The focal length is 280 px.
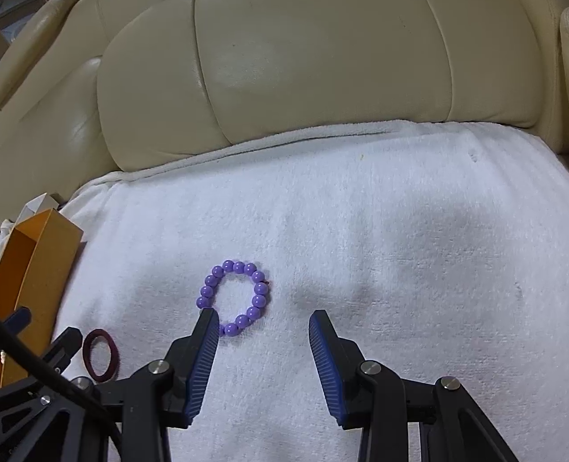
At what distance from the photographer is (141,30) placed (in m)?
0.28

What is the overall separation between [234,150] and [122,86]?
220 millimetres

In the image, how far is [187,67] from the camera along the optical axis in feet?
0.89

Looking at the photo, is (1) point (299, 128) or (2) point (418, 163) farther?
(1) point (299, 128)

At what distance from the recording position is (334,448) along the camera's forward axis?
0.12 meters

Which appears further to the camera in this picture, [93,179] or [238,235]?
[93,179]

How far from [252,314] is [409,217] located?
0.14 metres

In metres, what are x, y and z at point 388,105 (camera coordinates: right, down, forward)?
(0.115, -0.136, 0.261)

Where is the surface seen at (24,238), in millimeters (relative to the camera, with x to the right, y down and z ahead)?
(-469, 7, 330)

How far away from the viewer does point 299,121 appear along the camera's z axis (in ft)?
0.94

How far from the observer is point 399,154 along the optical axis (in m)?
0.24

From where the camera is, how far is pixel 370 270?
0.18m

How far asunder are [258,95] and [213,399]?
0.942 ft

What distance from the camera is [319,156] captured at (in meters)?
0.27

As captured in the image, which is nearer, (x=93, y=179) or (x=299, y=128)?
(x=299, y=128)

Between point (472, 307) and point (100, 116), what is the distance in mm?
552

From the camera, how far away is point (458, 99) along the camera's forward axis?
242 millimetres
